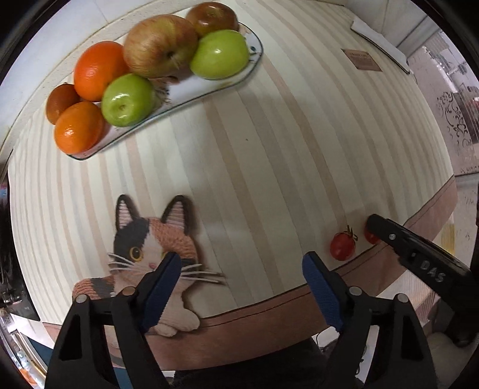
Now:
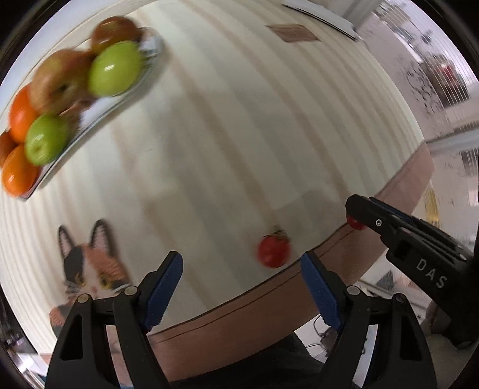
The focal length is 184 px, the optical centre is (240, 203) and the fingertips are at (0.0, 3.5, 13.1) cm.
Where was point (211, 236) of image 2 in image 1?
[295, 227]
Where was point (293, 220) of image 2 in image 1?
[358, 224]
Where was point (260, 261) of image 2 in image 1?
[330, 254]
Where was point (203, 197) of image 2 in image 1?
[292, 192]
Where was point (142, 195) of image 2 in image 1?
[234, 180]
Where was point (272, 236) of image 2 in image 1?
[344, 234]
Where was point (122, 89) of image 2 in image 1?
[224, 75]
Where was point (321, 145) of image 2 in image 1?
[381, 168]
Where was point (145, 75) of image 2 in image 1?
[246, 69]
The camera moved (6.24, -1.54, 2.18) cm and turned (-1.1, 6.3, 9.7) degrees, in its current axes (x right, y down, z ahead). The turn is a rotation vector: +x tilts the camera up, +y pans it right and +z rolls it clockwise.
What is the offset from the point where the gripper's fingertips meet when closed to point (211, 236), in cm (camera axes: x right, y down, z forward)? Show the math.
Same point in image 1: (295, 227)
Lens distortion: small
Without the rotation = (295, 227) rotated by (1.1, -6.3, -9.7) degrees = (276, 215)
Parallax in x = 276 - 211 = 65 px
Pixels from centre = 276 - 240 = 36 px
Depth = (focal length * move right - pixels from centre * move ahead) / parallax = (184 * 6.24 - 36 * 2.18) / 65 = (1148.16 - 78.48) / 65 = 1069.68 / 65 = 16.5 cm
Right of the camera = (x - centre x) * depth / focal length = (211 - 240) * 16.5 / 184 = -2.6 cm
Down from the camera = (y - centre y) * depth / focal length = (236 - 203) * 16.5 / 184 = 3.0 cm
Offset = (right, down, depth) - fingertips = (-2.6, 3.0, 16.5) - (0.0, 3.5, 13.1) = (-2.6, -0.5, 3.4) cm
Between the fingers? no
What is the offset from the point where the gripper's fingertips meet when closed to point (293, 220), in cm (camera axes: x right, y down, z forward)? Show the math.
Same point in image 1: (358, 224)
Lens distortion: too large to triangulate
Depth ~ 16.6 cm
Right of the camera ~ 5.0 cm
Down from the camera ~ 1.6 cm
Offset = (right, down, depth) - fingertips = (5.0, 1.6, 16.6) - (0.0, 3.5, 13.1) = (5.0, -1.9, 3.5) cm
Between the fingers? no
